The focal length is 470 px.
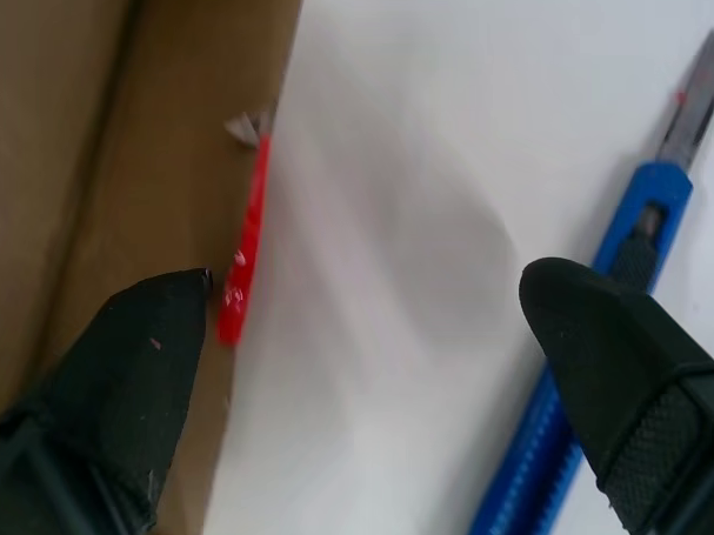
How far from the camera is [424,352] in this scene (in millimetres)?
121

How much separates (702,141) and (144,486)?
17.2 cm

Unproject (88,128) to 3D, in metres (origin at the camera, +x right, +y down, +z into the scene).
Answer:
(-0.061, -0.032, 0.103)

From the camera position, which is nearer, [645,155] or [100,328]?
[100,328]

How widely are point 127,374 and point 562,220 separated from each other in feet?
0.378

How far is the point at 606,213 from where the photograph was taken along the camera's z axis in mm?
132

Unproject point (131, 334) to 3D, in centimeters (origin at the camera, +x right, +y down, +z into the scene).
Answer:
(-3.3, 1.0, 6.6)

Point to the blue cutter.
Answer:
(528,460)

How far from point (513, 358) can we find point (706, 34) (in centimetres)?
11.9

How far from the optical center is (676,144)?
0.137m

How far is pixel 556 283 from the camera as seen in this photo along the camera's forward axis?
0.089 metres

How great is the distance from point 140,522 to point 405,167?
10.0cm

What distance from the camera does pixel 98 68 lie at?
103 mm

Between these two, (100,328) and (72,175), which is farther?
(72,175)

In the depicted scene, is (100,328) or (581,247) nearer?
(100,328)

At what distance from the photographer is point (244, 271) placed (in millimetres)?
96

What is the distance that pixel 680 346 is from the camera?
6.5 cm

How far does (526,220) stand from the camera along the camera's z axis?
0.425 ft
